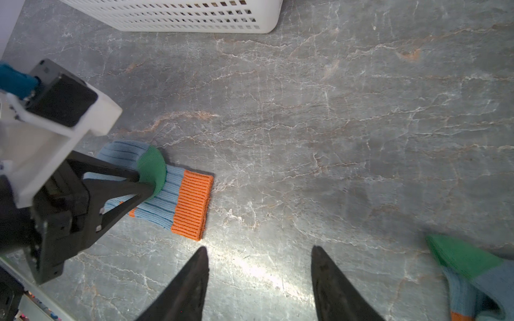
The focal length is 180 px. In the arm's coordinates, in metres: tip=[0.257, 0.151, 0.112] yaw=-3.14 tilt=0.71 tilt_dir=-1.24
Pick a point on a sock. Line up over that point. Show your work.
Sock: at (461, 260)
Where the gripper would land: (284, 227)
Gap right in the image ≈ 0.135 m
Gap up in the image ≈ -0.012 m
Image right, in the arm's axes = (cos(yaw), sin(yaw)) = (cos(-3.14), sin(-3.14)) = (-1.000, -0.002)
Image up, in the arm's axes = (-sin(yaw), cos(yaw)) = (0.002, -1.000)
Move = gap right × image right + gap up × image up = 0.135 × (-1.000, -0.002) + (-0.012) × (0.002, -1.000) = (-0.135, 0.012) m
New position = tip + move = (0.257, 0.151) + (-0.135, 0.012) = (0.122, 0.163) m
Distance to move = √((-0.135)² + 0.012²) = 0.136 m
Lined up before moving (within 0.02 m)? 0.136 ≥ 0.02, so no
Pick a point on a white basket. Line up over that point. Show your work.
White basket: at (175, 16)
Where the gripper would land: (284, 227)
Gap right in the image ≈ -0.122 m
Gap up in the image ≈ 0.229 m
Image right, in the arm's axes = (cos(yaw), sin(yaw)) = (cos(-3.14), sin(-3.14)) = (-1.000, -0.002)
Image up, in the arm's axes = (-sin(yaw), cos(yaw)) = (0.002, -1.000)
Move = gap right × image right + gap up × image up = -0.122 × (-1.000, -0.002) + 0.229 × (0.002, -1.000) = (0.122, -0.229) m
New position = tip + move = (0.257, 0.151) + (0.122, -0.229) = (0.379, -0.078) m
Distance to move = √(0.122² + (-0.229)²) = 0.259 m
Lined up before moving (within 0.02 m)? 0.259 ≥ 0.02, so no
